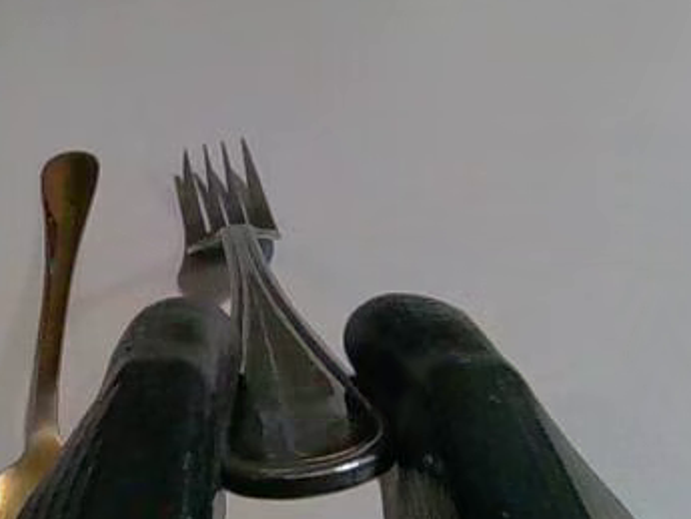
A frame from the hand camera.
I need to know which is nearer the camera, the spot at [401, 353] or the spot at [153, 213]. the spot at [401, 353]
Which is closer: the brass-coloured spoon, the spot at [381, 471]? the spot at [381, 471]
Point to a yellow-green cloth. no yellow-green cloth in view
